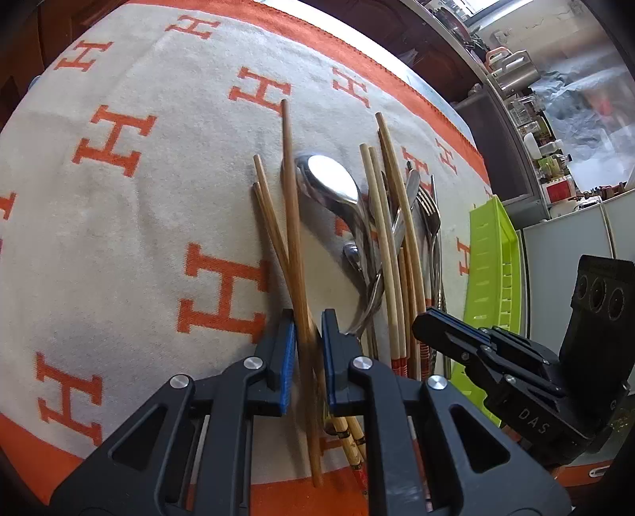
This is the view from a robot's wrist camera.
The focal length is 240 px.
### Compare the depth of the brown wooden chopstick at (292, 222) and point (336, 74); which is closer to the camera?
That would be the brown wooden chopstick at (292, 222).

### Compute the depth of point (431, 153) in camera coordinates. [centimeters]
I'd say 26.5 cm.

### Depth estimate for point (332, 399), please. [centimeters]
I'd estimate 6.6 cm.

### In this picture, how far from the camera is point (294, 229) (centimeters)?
Maybe 12.7 cm.

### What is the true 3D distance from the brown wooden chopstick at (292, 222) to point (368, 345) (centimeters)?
roughly 9.6 cm

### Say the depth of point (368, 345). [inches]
I'd say 6.0 in.

